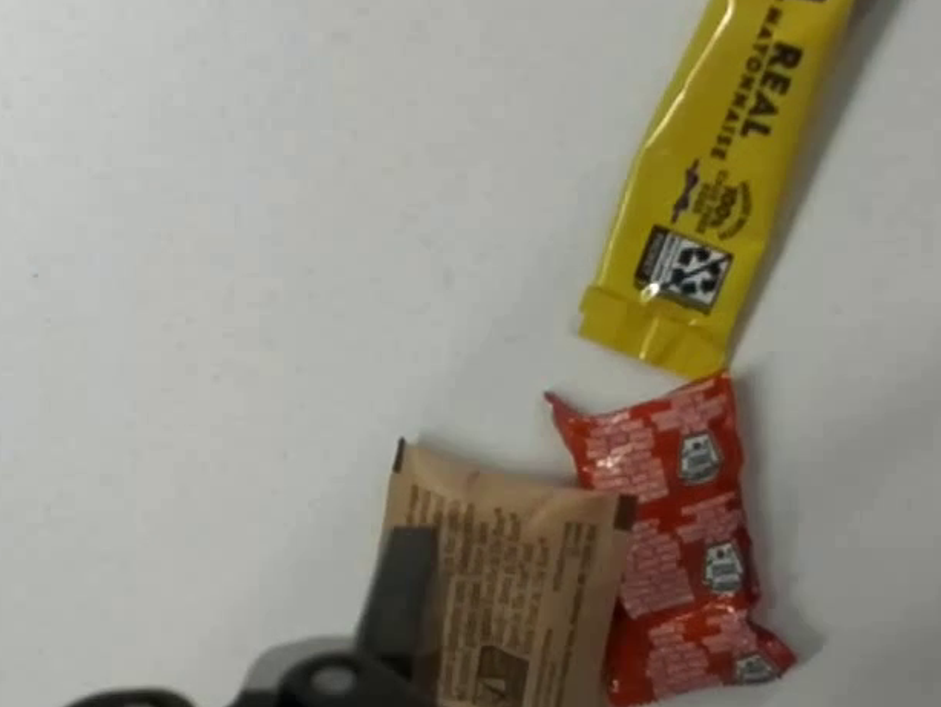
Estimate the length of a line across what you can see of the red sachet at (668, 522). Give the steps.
Real size ~ 5.9 cm
Edge pixels: (643, 403), (703, 688)
Apparent size = sqrt((703 - 643)**2 + (688 - 403)**2) = 291 px
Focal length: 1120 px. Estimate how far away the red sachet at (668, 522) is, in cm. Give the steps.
Distance from the camera = focal length * real size / apparent size = 1120 * 5.9 / 291 = 22.7 cm
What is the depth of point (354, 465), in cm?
22.7
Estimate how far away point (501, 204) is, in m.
0.211
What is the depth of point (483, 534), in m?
0.216
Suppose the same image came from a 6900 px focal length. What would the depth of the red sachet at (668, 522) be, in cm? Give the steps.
Distance from the camera = focal length * real size / apparent size = 6900 * 5.9 / 291 = 139.9 cm
